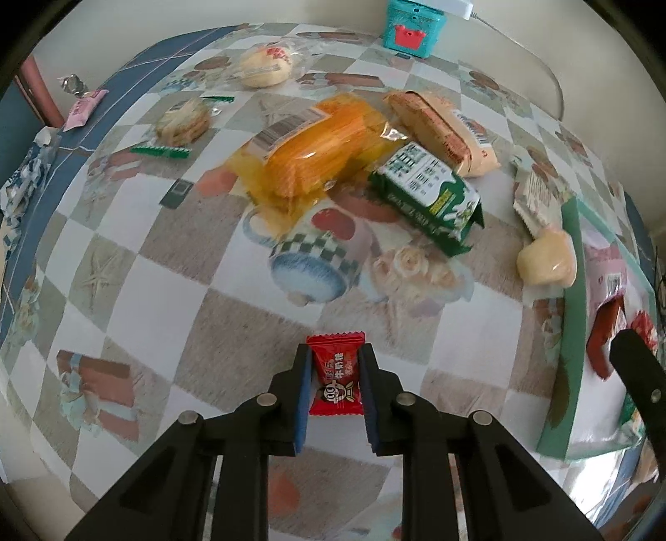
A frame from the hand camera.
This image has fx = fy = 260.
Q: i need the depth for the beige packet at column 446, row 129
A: roughly 5.8 inches
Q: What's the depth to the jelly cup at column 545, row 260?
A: roughly 4.8 inches
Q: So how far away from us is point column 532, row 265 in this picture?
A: roughly 5.1 inches
